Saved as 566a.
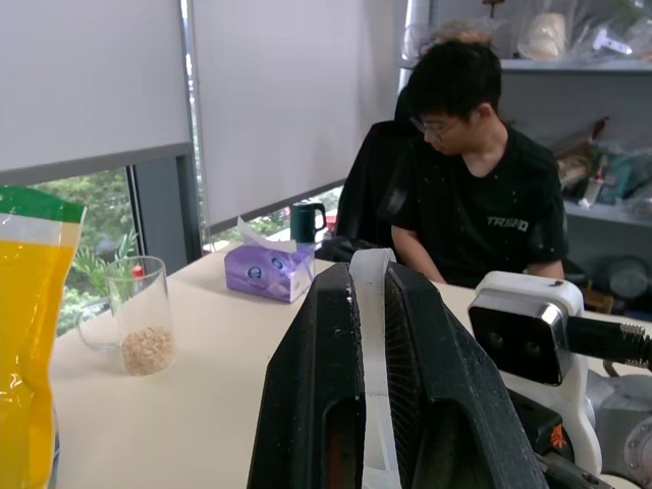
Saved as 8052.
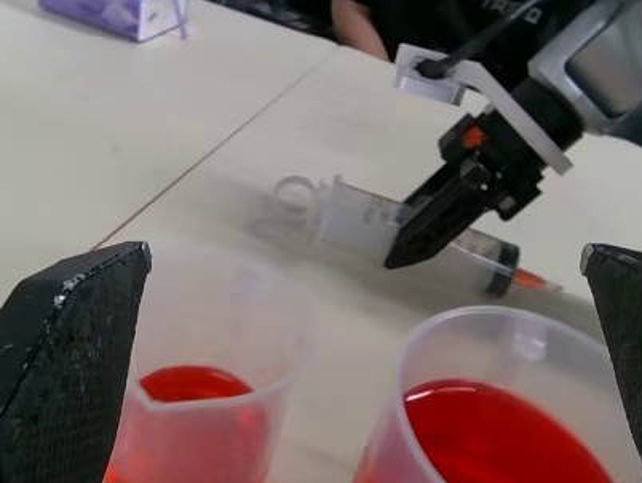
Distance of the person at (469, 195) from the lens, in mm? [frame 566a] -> 988 mm
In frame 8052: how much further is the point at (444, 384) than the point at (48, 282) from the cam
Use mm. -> 151 mm
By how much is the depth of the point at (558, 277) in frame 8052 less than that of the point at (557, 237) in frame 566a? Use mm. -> 502 mm
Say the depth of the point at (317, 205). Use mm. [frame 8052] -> 388 mm
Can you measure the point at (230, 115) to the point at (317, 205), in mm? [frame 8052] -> 183 mm
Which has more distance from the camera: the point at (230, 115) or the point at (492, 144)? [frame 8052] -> the point at (230, 115)
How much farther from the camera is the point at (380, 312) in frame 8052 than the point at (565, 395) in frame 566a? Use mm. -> 175 mm
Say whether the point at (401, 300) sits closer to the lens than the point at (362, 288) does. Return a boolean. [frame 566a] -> true
